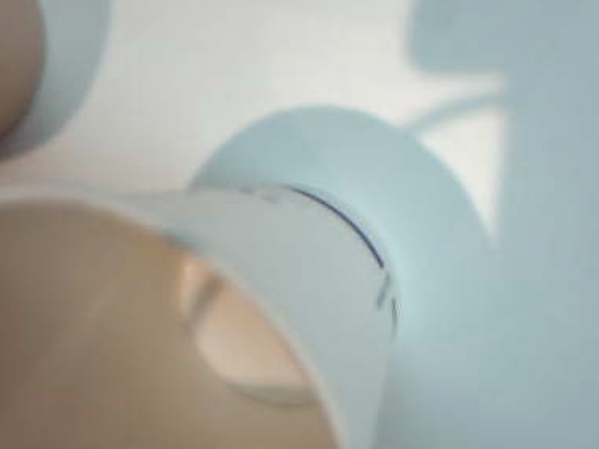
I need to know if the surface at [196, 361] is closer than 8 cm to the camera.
no
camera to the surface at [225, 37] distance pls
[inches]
around 6.5 in
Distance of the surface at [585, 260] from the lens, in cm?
around 14.9 cm
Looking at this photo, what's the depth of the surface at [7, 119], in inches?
around 7.2 in
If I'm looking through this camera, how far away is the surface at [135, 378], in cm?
around 15.5 cm
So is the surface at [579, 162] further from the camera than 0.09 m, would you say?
yes
